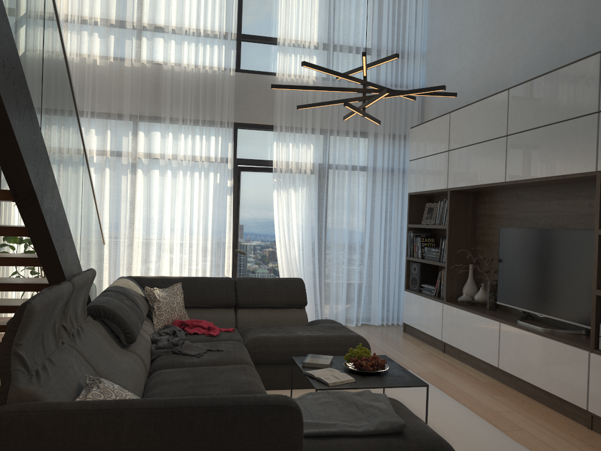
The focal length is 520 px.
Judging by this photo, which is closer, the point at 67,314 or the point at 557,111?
the point at 67,314

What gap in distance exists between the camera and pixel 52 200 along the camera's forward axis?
102 inches

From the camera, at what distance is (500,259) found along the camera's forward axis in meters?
4.75

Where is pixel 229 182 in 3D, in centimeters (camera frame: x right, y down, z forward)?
(-85, -51, 619)

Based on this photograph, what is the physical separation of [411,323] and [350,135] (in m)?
2.41

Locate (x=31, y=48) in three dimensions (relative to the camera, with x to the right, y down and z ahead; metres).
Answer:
(-1.19, -0.78, 2.31)

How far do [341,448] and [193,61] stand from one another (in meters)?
5.11

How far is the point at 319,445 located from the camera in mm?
2062

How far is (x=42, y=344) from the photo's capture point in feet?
6.86

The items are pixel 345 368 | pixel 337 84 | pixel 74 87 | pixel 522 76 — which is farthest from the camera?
pixel 337 84

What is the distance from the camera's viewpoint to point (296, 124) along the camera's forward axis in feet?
20.9

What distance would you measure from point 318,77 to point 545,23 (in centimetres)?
268

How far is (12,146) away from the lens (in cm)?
204

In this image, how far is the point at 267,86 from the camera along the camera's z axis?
6457mm

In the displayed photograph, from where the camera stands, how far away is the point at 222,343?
12.1 ft

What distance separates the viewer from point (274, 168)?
21.0ft

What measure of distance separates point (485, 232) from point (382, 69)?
2.58m

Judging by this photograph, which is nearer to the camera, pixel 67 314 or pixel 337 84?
pixel 67 314

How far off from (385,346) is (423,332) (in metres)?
0.56

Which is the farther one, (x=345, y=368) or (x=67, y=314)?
(x=345, y=368)

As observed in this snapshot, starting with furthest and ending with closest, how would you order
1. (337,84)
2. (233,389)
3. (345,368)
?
(337,84) → (345,368) → (233,389)

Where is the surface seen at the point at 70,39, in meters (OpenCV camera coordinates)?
(-2.57, -2.08, 5.80)

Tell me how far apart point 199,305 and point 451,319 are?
249cm
